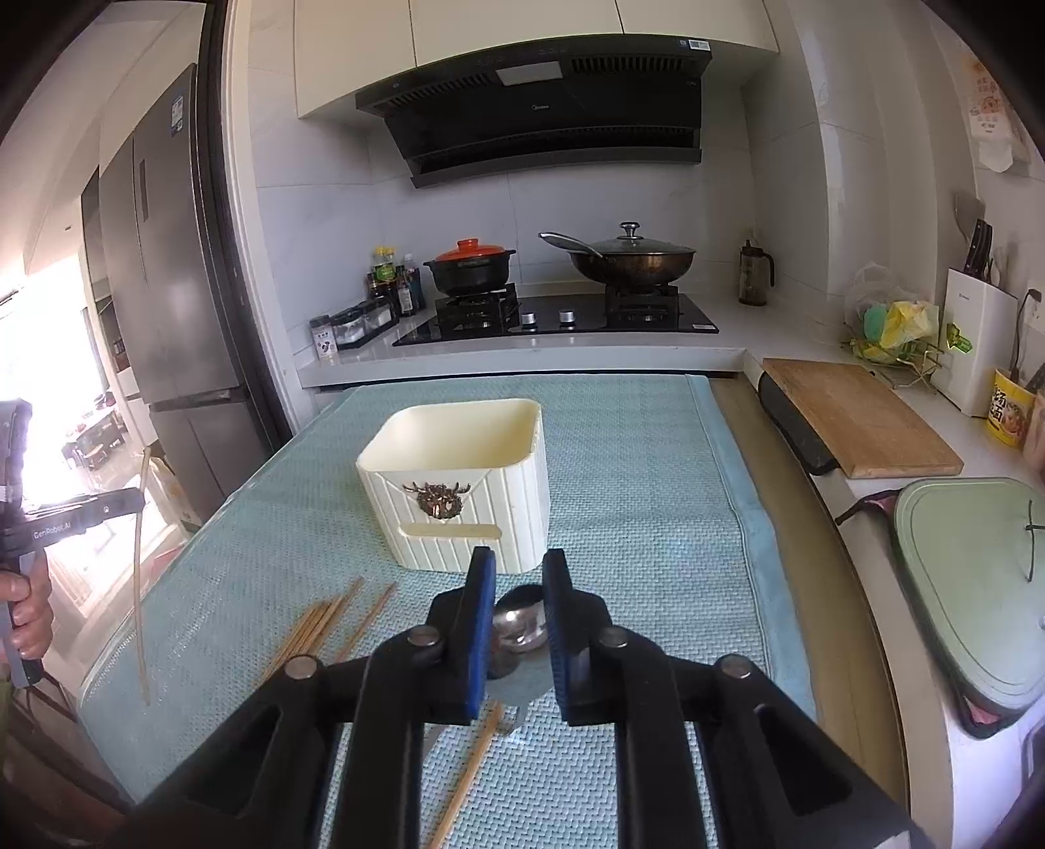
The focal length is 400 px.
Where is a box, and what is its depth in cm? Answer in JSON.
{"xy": [455, 479], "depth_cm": 32.0}
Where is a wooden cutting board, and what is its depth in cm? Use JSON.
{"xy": [847, 426], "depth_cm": 36.2}
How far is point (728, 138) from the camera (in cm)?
81.8
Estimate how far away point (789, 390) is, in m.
0.468
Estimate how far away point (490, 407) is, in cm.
42.2
